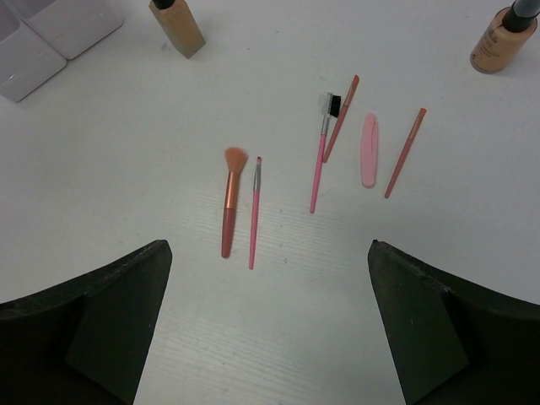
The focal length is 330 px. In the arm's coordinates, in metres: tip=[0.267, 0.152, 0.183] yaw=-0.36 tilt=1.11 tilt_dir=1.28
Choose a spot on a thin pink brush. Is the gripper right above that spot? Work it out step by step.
Thin pink brush: at (259, 160)
Going straight down, the gripper lands at: (299, 268)
Error right in the picture ≈ -0.039 m
Error up in the picture ≈ 0.113 m
Picture right, in the arm's axes = (cos(yaw), sin(yaw)) = (cos(-0.36), sin(-0.36)) = (0.936, -0.352)
Picture up, in the arm's axes = (-sin(yaw), cos(yaw)) = (0.352, 0.936)
Move = error right × picture right + error up × picture up = -0.039 × (0.936, -0.352) + 0.113 × (0.352, 0.936) = (0.003, 0.119) m
Goal = tip + move = (0.267, 0.152) + (0.003, 0.119) = (0.270, 0.271) m
Distance to move = √(0.003² + 0.119²) = 0.119 m
Lined up (within 0.02 m)? 0.119 ≥ 0.02, so no
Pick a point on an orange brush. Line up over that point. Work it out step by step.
Orange brush: at (234, 156)
Going straight down, the gripper lands at: (299, 268)
Error right in the picture ≈ -0.065 m
Error up in the picture ≈ 0.118 m
Picture right, in the arm's axes = (cos(yaw), sin(yaw)) = (cos(-0.36), sin(-0.36)) = (0.936, -0.352)
Picture up, in the arm's axes = (-sin(yaw), cos(yaw)) = (0.352, 0.936)
Move = error right × picture right + error up × picture up = -0.065 × (0.936, -0.352) + 0.118 × (0.352, 0.936) = (-0.019, 0.133) m
Goal = tip + move = (0.267, 0.152) + (-0.019, 0.133) = (0.248, 0.285) m
Distance to move = √((-0.019)² + 0.133²) = 0.134 m
Already lined up (within 0.02 m)? 0.134 ≥ 0.02, so no
